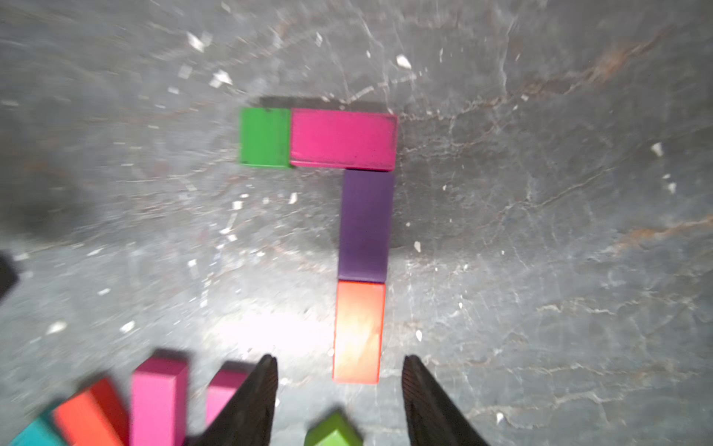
**Question:** How far away from the viewer does point (x=550, y=97) sit? Tell me briefly.
**Answer:** It's 15 centimeters away.

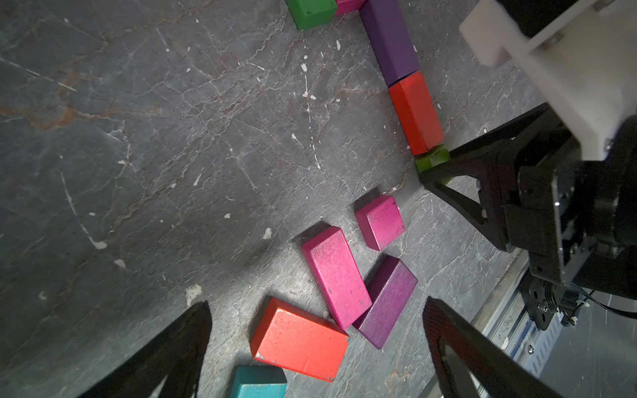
**Question:** How far away from the viewer does point (x=140, y=276) sit? Tell me briefly.
**Answer:** It's 12 centimeters away.

